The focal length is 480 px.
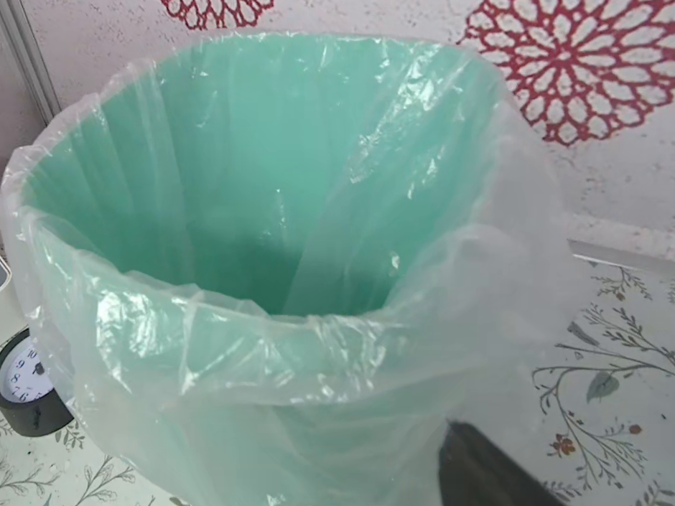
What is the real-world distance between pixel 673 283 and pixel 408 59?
0.354 m

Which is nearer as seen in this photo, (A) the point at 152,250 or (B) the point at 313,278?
(A) the point at 152,250

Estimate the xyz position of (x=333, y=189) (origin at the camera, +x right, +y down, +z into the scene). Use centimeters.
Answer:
(-0.5, -4.2, 35.0)

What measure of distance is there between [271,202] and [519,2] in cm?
27.9

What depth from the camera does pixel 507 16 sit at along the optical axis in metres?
0.466

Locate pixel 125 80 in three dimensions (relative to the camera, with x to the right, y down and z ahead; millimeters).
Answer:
(-133, -102, 275)

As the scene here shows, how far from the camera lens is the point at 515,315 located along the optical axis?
184 millimetres

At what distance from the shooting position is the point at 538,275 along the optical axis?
196mm

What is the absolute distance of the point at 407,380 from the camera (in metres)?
0.161

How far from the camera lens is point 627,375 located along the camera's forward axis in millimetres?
459

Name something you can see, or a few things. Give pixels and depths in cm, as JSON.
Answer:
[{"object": "bin wall", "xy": [269, 430], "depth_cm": 18.9}]

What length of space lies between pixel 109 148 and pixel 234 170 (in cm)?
10.8

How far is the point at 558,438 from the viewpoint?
1.389 ft

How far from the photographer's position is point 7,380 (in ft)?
1.300

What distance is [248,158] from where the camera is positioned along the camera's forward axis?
1.172ft

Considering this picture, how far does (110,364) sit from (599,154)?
0.502m

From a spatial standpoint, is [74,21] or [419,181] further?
[74,21]

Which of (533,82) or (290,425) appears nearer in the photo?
(290,425)
